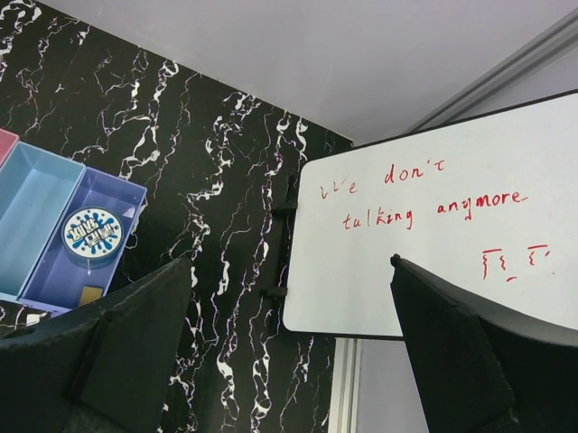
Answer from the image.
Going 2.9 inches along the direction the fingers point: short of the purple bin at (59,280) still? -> Yes.
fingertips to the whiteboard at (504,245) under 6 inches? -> No.
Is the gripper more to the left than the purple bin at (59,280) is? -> No.
